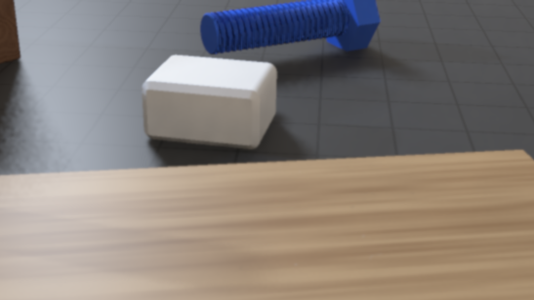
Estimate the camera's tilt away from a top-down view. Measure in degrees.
65 degrees

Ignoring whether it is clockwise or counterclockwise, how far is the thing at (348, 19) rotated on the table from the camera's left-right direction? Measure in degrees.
29 degrees

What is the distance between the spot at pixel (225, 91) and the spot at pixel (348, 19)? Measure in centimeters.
13.1 cm

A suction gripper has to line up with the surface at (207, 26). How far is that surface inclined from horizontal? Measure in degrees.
90 degrees

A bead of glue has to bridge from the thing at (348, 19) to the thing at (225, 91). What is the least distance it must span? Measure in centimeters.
2.9 cm

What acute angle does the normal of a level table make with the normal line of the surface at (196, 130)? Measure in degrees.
90 degrees

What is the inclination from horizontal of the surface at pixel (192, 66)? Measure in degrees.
0 degrees

